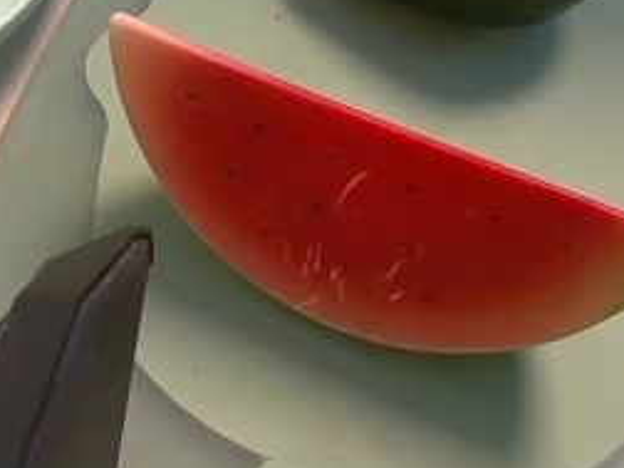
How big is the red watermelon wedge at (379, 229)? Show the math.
True span ≈ 10.1 cm
Endpoints: (137, 134), (604, 319)
Span in pixels = √((604 - 137)² + (319 - 134)²) = 502 px
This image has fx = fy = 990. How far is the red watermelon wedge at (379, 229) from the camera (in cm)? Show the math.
Distance from the camera = focal length · true span / span in pixels = 990 · 10.1 / 502 = 19.9 cm
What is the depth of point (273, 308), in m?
0.229
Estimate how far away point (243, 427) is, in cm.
21.3
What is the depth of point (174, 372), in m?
0.219
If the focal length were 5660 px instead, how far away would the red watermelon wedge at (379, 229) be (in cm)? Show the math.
Distance from the camera = focal length · true span / span in pixels = 5660 · 10.1 / 502 = 113.9 cm
